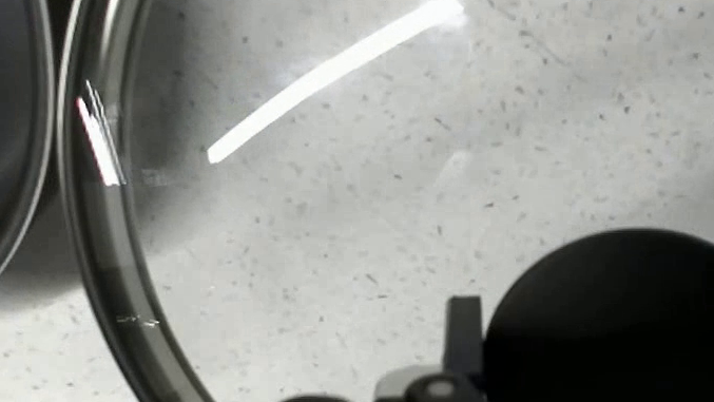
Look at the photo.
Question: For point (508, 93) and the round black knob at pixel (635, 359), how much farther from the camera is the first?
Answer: 127 mm

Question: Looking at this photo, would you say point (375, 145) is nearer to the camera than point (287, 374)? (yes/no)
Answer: Yes

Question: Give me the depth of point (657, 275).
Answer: 135 mm

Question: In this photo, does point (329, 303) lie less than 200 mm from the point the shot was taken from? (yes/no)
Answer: No

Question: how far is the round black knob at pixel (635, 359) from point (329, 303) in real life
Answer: 192 mm

